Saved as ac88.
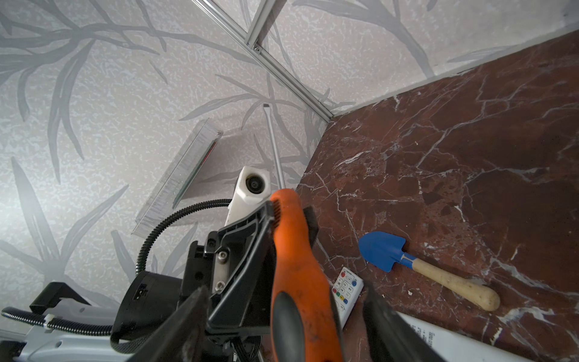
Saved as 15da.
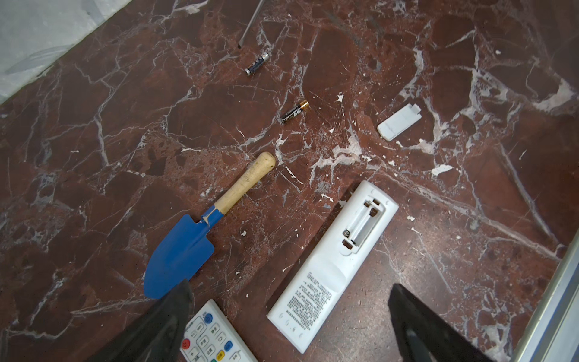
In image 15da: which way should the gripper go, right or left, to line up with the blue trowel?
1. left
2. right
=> 1
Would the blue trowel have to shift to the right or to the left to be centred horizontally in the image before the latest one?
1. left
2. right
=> 1
